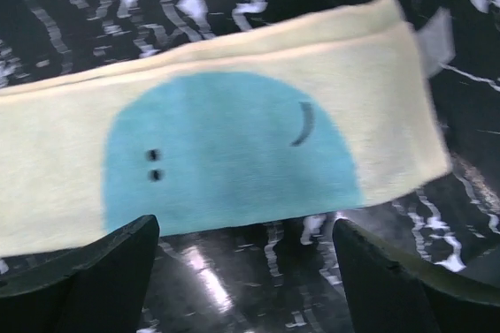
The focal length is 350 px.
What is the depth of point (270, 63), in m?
0.236
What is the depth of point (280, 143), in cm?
23.2
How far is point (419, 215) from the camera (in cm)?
22.8
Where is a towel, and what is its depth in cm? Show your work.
Location: (300, 116)
Edges: (169, 52), (211, 227)
Size in pixels = √((211 − 169)² + (227 − 52)²) = 180 px
True size ≈ 12.8 cm
Distance from the camera = focal length × true size ÷ size in pixels = 350 × 12.8 ÷ 180 = 24.9 cm
